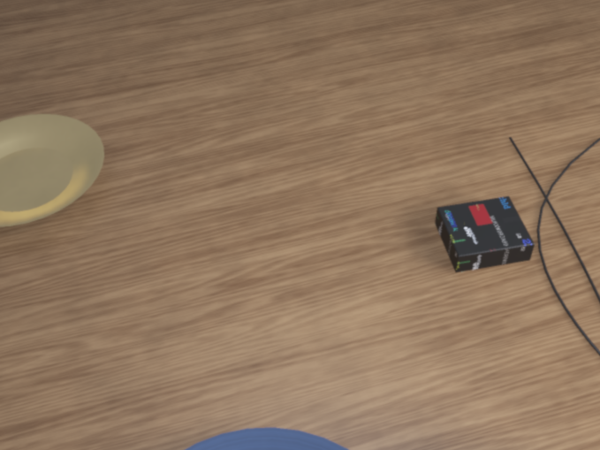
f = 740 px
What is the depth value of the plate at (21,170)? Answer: Approx. 91.8 cm.
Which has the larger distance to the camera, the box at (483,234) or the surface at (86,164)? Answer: The surface at (86,164).
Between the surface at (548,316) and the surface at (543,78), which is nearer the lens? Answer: The surface at (548,316).
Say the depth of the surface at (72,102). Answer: Approx. 101.5 cm.
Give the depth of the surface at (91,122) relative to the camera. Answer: Approx. 98.3 cm.
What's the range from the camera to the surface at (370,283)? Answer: Approx. 78.3 cm.
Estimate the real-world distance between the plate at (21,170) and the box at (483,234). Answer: Approx. 56.3 cm.
